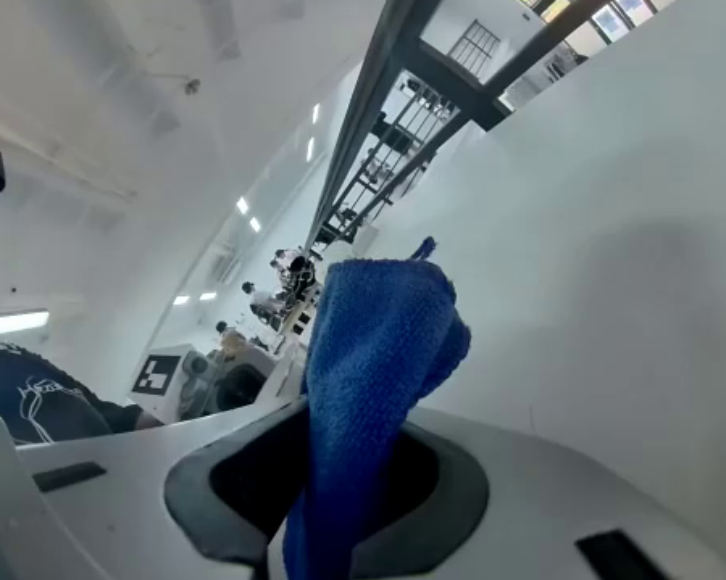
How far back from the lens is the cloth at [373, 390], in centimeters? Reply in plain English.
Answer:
The cloth at [373, 390] lies at roughly 7.7 cm from the camera.
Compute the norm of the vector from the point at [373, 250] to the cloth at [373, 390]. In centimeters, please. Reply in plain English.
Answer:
Measured point to point, the point at [373, 250] and the cloth at [373, 390] are 52.9 cm apart.
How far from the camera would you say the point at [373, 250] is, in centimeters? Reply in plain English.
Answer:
The distance from the camera to the point at [373, 250] is 58.9 cm.
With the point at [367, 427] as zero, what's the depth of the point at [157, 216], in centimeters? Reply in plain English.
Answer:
In this image, the point at [157, 216] is behind the point at [367, 427] by roughly 240.3 cm.
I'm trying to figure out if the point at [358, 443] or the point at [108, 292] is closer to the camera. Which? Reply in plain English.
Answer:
Of the two, the point at [358, 443] and the point at [108, 292], the one nearest the camera is the point at [358, 443].
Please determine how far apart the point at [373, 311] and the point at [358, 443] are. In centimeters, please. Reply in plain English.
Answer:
Going straight from the point at [373, 311] to the point at [358, 443] covers 4.6 cm.
